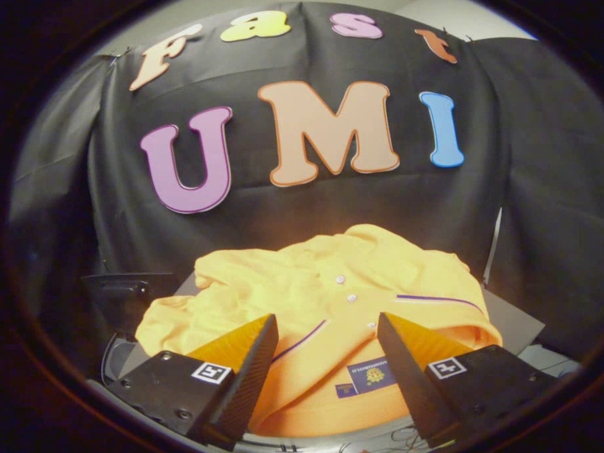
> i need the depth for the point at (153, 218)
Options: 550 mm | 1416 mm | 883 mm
550 mm
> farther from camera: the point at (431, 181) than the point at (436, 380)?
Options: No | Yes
Yes
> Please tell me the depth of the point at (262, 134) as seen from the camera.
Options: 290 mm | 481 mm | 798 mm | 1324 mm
481 mm
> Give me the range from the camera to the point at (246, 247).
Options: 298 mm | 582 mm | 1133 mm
582 mm
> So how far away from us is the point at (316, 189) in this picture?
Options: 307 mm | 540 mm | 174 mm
540 mm
